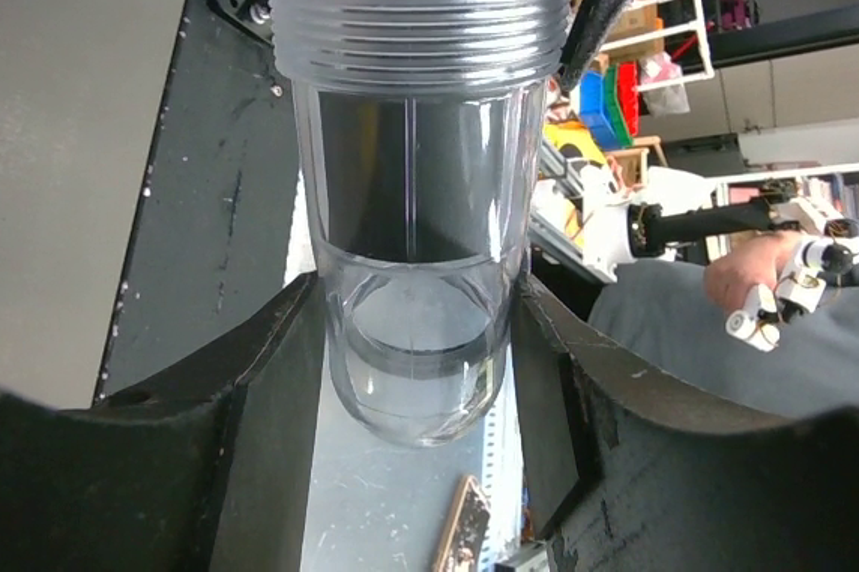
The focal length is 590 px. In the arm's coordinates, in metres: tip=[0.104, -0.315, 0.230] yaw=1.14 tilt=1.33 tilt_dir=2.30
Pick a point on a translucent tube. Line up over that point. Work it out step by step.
Translucent tube: pixel (418, 90)
Spot straight below the gripper: (15, 313)
Offset right in the picture ≈ -0.052 m (measured in the arm's xy plane; from this camera angle, the point appears right of the landing spot)
Offset up in the picture ≈ 0.025 m
Picture right, in the arm's axes = (cos(yaw), sin(yaw)) = (cos(1.14), sin(1.14)) = (0.418, 0.909)
Picture up, in the arm's axes = (-sin(yaw), cos(yaw)) = (-0.909, 0.418)
Move = offset right * picture right + offset up * picture up = -0.052 * (0.418, 0.909) + 0.025 * (-0.909, 0.418) = (-0.044, -0.037) m
Target = tip + move = (0.104, -0.315) + (-0.044, -0.037) = (0.060, -0.352) m
Distance to move = sqrt((-0.044)^2 + (-0.037)^2) = 0.057 m
Already lined up (within 0.02 m)? 0.057 >= 0.02, so no
